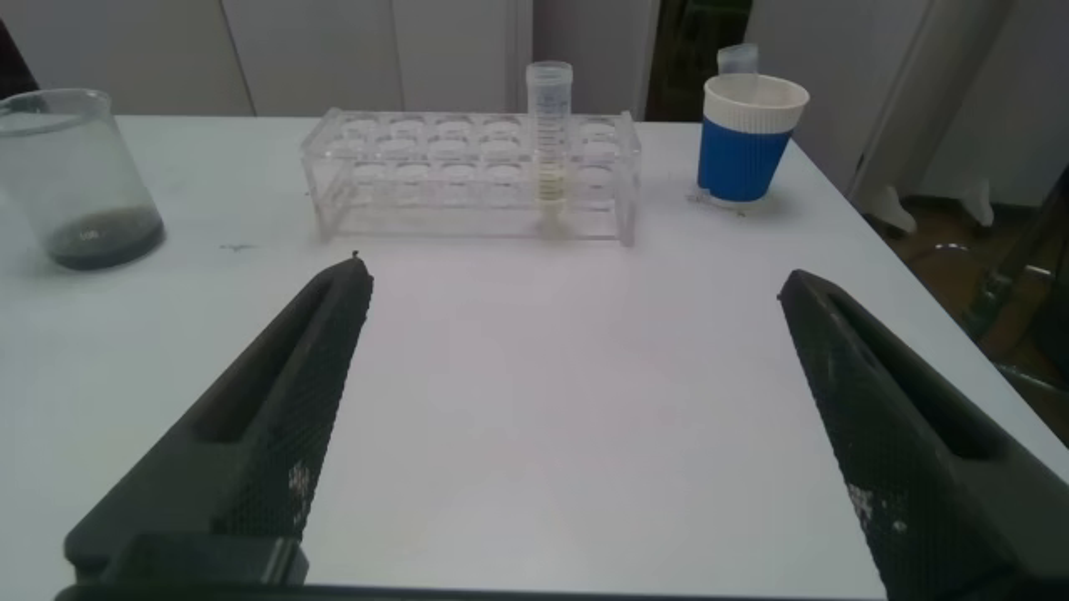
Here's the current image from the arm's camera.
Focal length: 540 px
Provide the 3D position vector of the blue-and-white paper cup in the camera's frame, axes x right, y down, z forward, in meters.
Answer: [0.170, -0.133, 0.406]
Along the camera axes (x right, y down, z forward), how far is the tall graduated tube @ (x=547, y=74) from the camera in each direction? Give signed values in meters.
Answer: [0.011, -0.153, 0.356]
